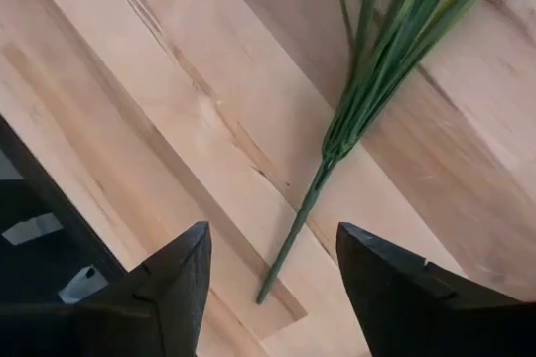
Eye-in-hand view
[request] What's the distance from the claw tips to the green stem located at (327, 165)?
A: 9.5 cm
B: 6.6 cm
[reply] B
